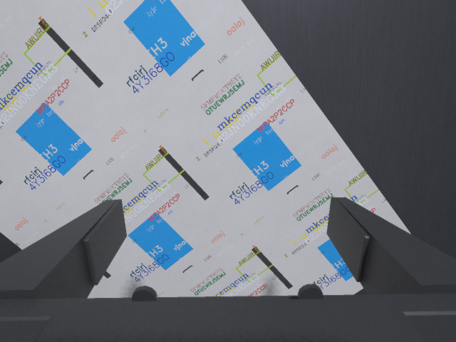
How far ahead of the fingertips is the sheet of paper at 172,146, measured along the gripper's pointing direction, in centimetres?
Approximately 6.6 cm

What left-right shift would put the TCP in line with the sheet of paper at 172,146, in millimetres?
Left by 33 mm

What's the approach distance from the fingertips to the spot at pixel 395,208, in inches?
Approximately 2.6 in

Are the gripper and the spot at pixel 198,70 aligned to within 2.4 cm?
No

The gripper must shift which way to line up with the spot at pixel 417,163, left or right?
Right

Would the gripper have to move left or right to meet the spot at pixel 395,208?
Right

